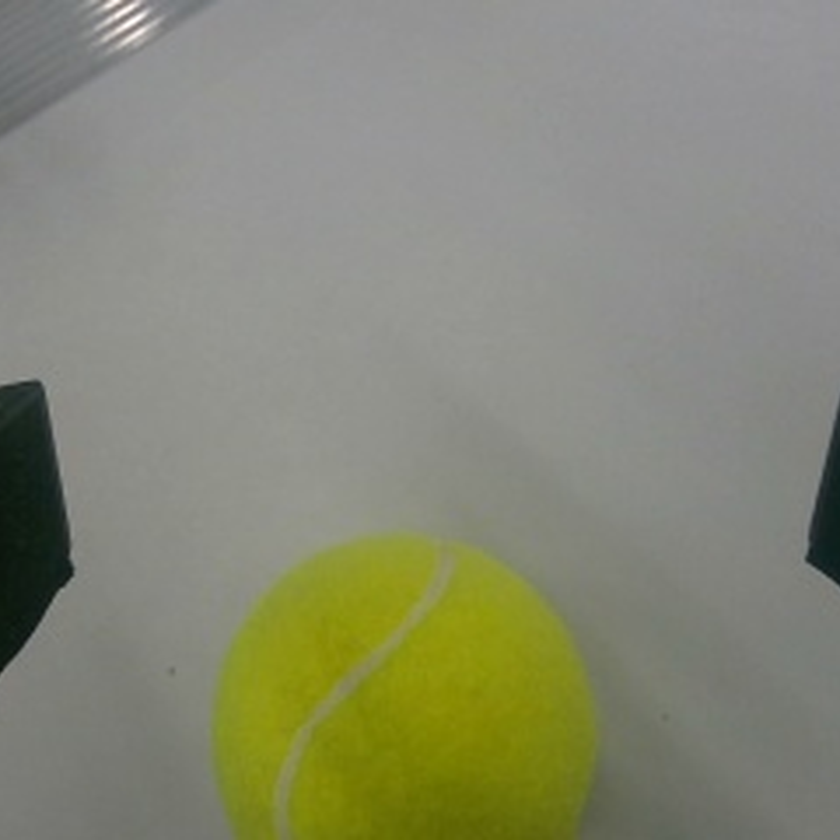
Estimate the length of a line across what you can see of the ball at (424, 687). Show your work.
Physical size ≈ 6.1 cm
Opposite edges: (218, 687), (589, 687)
Apparent size = 589 - 218 = 371 px
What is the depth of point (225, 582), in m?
0.192
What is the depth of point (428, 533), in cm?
18.8
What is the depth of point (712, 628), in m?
0.165
